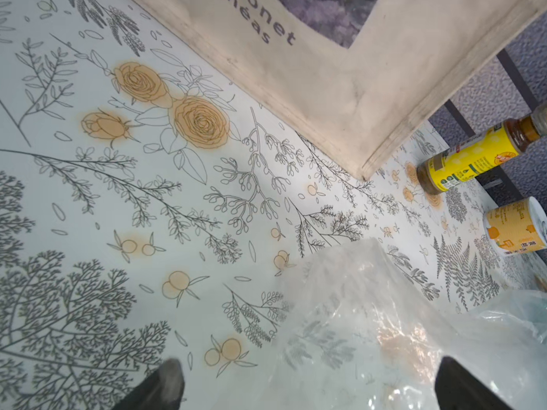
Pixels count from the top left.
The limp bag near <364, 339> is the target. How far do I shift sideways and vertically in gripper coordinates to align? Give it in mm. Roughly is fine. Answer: right by 48, then down by 85
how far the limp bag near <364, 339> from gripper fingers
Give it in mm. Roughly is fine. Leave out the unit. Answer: 130
